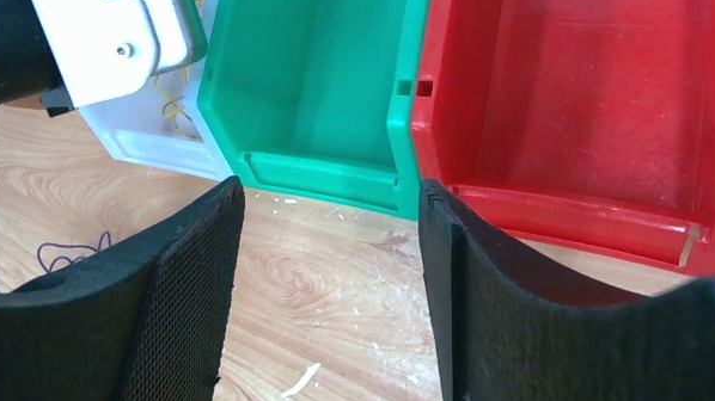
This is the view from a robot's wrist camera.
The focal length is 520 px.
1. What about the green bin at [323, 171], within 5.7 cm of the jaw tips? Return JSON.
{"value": false}
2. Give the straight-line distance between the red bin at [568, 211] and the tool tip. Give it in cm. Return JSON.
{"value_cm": 11.5}
